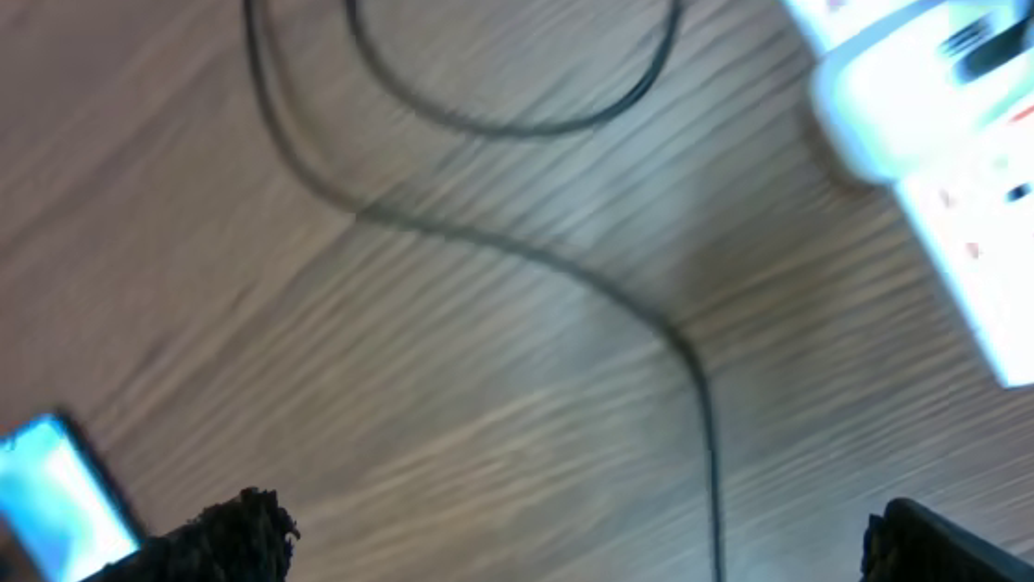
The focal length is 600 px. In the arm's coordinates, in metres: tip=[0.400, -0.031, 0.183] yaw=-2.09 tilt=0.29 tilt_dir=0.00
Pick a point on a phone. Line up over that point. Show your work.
Phone: pixel (67, 516)
Spot straight below the gripper: (649, 312)
Gap right in the picture ~ -0.335 m
Gap up in the picture ~ -0.134 m
Picture right, in the arm's axes = (cos(yaw), sin(yaw)) = (cos(-2.09), sin(-2.09)) = (-0.496, -0.868)
Picture up, in the arm's axes = (-sin(yaw), cos(yaw)) = (0.868, -0.496)
Move = gap right * picture right + gap up * picture up = -0.335 * (-0.496, -0.868) + (-0.134) * (0.868, -0.496) = (0.050, 0.357) m
Goal = tip + move = (0.400, -0.031) + (0.050, 0.357) = (0.450, 0.326) m
Distance to move = sqrt(0.050**2 + 0.357**2) = 0.360 m
Lined up before the move (within 0.02 m)? 0.360 >= 0.02, so no
